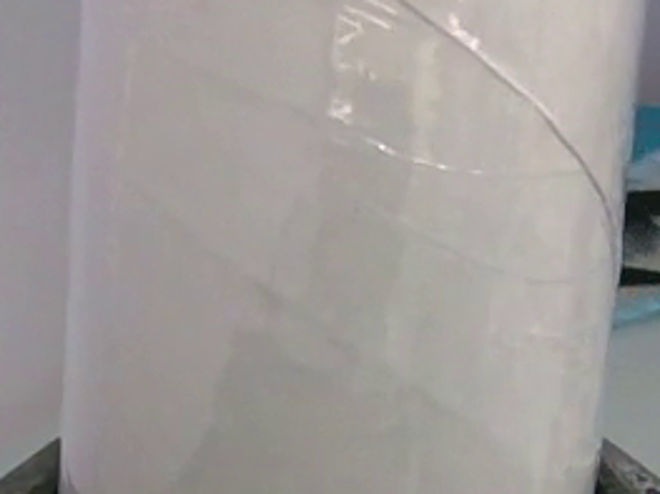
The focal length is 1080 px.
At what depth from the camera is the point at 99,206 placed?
10.2cm

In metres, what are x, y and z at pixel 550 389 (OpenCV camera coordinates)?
(0.021, 0.014, 0.101)

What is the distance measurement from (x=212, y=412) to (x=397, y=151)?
0.028 meters

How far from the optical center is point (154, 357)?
0.097 m

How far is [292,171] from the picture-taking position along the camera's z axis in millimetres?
92

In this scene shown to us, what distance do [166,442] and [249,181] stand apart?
25 mm

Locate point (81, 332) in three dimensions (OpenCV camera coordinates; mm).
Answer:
(-24, 8, 104)

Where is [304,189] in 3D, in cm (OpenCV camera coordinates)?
(-0.2, -0.5, 9.2)

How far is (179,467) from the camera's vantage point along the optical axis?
9.6 cm

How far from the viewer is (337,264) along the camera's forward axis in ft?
0.300

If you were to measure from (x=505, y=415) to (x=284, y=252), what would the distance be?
0.083ft

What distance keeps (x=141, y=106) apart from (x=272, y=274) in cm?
2.0

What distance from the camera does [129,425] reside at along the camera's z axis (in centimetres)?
9.9

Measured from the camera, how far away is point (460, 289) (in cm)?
9.4

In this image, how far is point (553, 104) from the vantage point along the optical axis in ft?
0.318

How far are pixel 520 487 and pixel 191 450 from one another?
0.031 metres

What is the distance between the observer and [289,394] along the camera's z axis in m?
0.093
